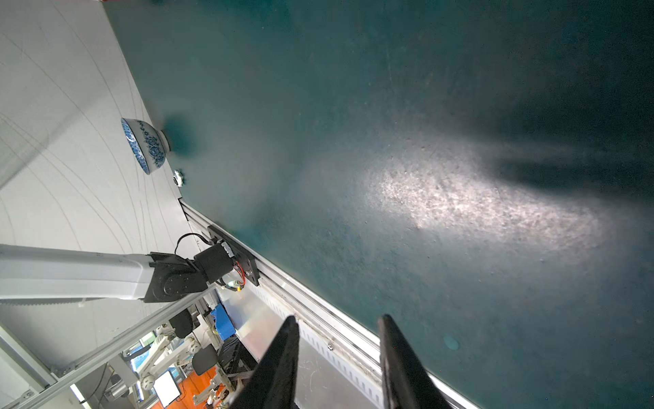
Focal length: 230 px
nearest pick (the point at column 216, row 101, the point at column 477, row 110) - The point at column 477, row 110.
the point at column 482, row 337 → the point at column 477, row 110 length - 143 mm.
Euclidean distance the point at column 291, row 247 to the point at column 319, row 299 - 75 mm.
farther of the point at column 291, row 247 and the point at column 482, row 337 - The point at column 291, row 247.
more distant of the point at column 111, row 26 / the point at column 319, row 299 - The point at column 111, row 26.
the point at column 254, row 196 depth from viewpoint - 327 mm.
